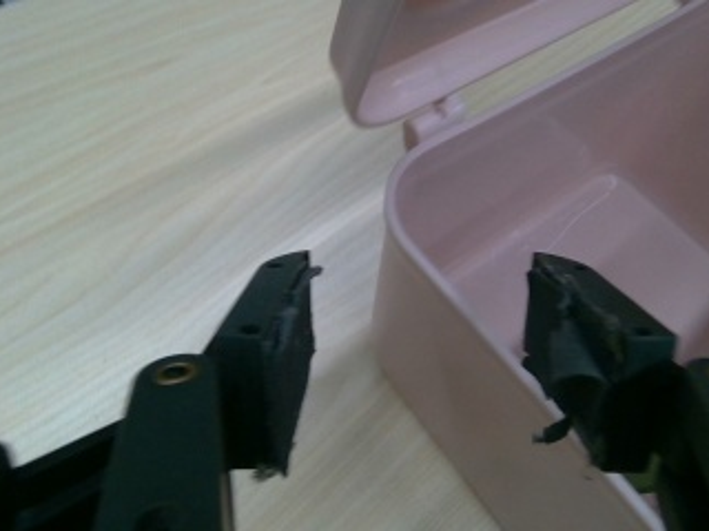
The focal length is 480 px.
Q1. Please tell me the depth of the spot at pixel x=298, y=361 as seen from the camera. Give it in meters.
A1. 0.090m.

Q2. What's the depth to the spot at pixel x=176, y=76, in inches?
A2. 13.0in.

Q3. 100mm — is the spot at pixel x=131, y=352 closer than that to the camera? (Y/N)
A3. N.

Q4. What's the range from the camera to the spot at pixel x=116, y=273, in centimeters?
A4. 26.0cm.

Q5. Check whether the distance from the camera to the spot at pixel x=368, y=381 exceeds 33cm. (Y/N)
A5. N.

